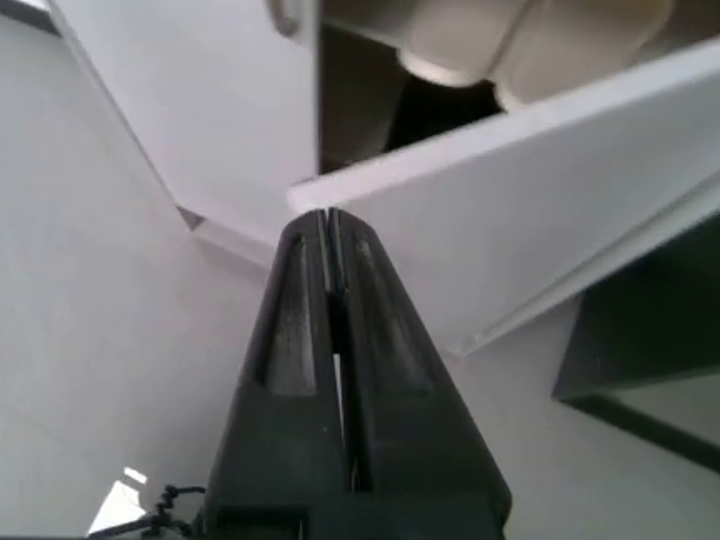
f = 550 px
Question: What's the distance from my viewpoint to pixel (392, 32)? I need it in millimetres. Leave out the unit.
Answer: 466

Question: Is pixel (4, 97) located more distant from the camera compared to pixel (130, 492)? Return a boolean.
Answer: True

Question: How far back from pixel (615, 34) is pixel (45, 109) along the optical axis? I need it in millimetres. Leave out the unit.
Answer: 627

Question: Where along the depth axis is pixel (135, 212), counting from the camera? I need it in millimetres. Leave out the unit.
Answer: 1058

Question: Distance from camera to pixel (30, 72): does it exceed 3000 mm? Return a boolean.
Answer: False

